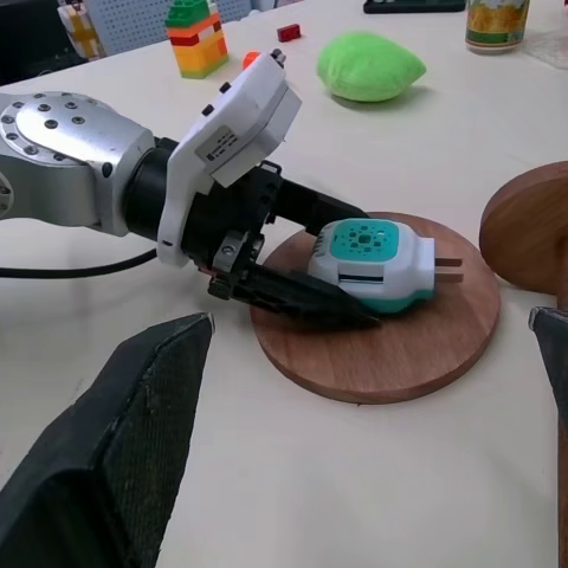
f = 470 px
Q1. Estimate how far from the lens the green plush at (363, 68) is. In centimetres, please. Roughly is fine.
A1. 42

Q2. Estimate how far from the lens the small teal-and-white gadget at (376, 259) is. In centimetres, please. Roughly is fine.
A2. 23

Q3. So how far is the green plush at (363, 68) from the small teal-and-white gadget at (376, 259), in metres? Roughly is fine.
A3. 0.27

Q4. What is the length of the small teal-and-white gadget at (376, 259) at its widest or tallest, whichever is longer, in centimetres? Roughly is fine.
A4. 7

